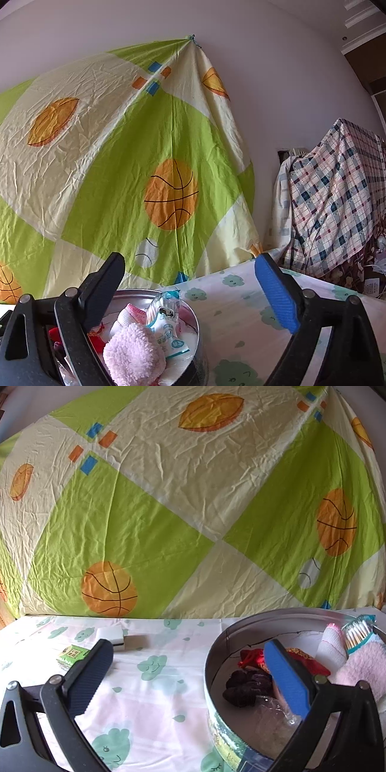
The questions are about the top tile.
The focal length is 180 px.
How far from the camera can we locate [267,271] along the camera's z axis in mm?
93

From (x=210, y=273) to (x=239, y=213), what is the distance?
17.5 centimetres

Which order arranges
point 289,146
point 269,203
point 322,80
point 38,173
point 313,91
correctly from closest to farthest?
1. point 38,173
2. point 269,203
3. point 289,146
4. point 313,91
5. point 322,80

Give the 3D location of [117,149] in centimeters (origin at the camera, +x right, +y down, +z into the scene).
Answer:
(-17.4, -10.2, 38.9)

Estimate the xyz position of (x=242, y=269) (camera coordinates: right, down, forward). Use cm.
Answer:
(12.6, 19.3, 42.4)

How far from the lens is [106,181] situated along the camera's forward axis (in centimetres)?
38.6

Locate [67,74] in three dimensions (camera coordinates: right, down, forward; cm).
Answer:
(-35.3, -35.0, 34.6)

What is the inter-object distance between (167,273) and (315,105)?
98.7cm

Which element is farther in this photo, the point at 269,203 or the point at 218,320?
the point at 269,203

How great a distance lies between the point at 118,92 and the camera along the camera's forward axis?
398mm

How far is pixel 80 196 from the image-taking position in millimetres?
351

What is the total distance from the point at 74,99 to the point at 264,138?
58.0cm

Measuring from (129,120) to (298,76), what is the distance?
2.819 ft

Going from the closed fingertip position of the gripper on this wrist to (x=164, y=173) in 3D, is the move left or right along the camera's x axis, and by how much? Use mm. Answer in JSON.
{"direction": "left", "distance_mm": 65}

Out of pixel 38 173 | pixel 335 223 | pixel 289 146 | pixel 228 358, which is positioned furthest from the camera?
pixel 289 146

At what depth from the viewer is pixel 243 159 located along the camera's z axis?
0.467m

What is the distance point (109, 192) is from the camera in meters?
0.391

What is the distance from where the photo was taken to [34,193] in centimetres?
30.6

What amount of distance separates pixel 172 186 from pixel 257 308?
0.316m

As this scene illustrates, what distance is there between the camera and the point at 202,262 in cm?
43.9

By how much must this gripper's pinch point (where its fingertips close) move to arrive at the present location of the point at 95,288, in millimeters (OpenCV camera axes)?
(-46, 2, -56)

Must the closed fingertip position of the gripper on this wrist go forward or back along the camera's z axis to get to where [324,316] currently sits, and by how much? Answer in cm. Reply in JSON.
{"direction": "back", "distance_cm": 7.9}

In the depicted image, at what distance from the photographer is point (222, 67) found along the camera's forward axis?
523 mm

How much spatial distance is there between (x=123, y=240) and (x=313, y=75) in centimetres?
125.3

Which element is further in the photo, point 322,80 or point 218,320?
point 322,80

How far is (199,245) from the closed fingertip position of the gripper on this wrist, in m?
0.326

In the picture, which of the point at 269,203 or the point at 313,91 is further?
the point at 313,91
